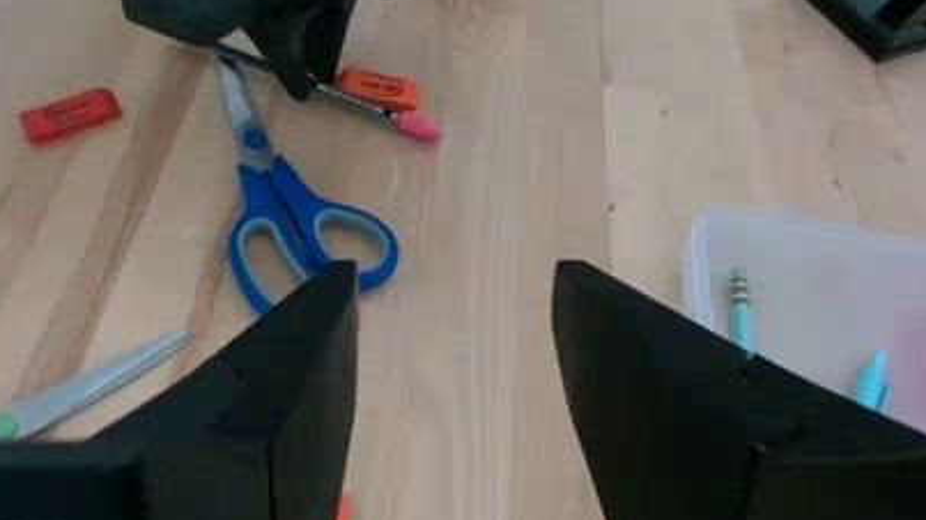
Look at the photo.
**Question:** Forward distance along the gripper's axis, fingertips to the teal pen at (738, 272)? [centimetres] Just the number.
**Answer:** 22.8

**Question:** how far sideways is the teal pen at (738, 272) from the tool tip
[centimetres] Just the number. Use signs: + is right.
**Answer:** +16.5

